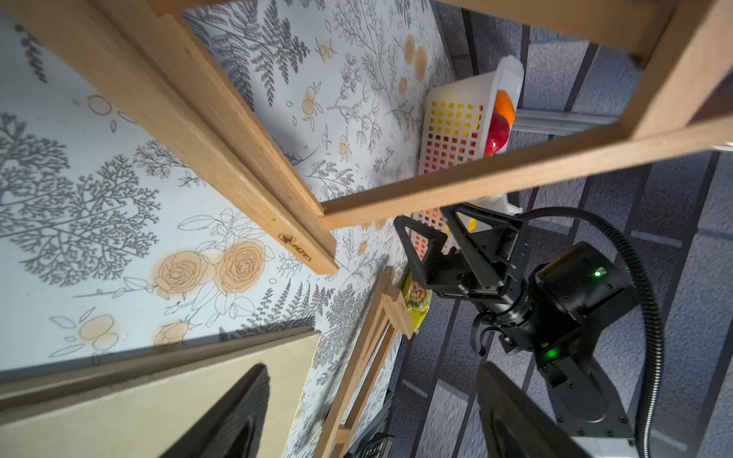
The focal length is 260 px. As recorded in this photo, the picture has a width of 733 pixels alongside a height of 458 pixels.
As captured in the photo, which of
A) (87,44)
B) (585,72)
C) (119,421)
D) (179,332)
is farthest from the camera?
(585,72)

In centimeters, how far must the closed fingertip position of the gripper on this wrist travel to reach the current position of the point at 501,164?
11.9

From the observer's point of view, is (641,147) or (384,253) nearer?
(641,147)

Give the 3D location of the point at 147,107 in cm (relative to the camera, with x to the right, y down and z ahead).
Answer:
(-7.5, -3.8, 8.7)

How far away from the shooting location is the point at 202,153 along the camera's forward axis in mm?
102

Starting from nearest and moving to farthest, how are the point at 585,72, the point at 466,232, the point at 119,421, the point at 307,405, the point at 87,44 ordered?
1. the point at 87,44
2. the point at 119,421
3. the point at 466,232
4. the point at 307,405
5. the point at 585,72

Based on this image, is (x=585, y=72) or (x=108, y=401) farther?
(x=585, y=72)

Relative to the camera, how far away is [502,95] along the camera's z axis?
42.3cm

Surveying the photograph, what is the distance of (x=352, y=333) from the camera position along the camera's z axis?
15.70 inches

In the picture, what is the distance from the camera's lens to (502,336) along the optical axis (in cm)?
28.1

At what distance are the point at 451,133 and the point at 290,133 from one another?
24.7 centimetres

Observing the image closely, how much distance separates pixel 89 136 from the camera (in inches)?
4.45

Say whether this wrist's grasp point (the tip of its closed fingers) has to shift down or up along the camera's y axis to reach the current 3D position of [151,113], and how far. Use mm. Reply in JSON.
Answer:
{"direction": "up", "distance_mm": 87}

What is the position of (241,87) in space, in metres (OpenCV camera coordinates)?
(-0.081, -0.082, 0.162)

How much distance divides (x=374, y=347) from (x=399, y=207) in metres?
0.394

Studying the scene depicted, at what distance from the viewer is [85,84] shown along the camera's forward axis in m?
0.108

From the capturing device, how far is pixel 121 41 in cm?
7.5

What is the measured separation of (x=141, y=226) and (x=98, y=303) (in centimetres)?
4.0

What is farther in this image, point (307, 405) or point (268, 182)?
point (307, 405)

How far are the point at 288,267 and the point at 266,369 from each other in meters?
0.151

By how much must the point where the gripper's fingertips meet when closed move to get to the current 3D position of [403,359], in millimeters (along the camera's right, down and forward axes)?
(91, 291, 616)

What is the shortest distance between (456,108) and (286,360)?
0.350m

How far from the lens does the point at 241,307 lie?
8.17 inches

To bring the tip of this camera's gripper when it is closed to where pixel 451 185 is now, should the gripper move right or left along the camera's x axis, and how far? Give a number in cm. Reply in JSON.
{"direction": "right", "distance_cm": 4.7}

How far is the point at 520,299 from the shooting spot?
0.239m

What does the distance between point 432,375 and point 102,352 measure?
686 millimetres

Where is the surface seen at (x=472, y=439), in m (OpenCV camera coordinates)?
(0.246, 0.476, 0.617)
